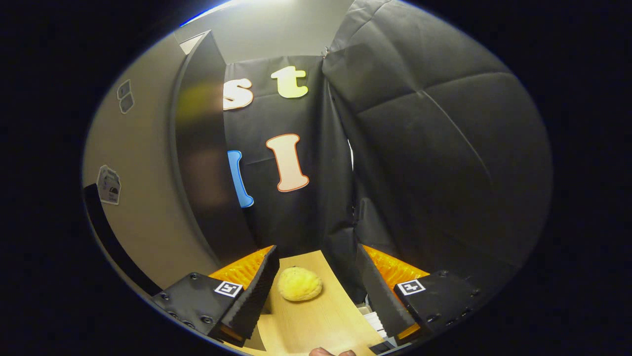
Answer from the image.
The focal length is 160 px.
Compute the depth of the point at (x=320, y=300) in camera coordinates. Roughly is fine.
44 centimetres
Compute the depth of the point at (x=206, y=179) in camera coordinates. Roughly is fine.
30 centimetres
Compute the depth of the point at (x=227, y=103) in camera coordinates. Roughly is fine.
60 centimetres
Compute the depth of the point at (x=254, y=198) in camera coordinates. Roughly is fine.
72 centimetres
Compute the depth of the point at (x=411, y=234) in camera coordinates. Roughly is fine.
43 centimetres
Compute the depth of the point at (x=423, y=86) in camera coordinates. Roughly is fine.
21 centimetres
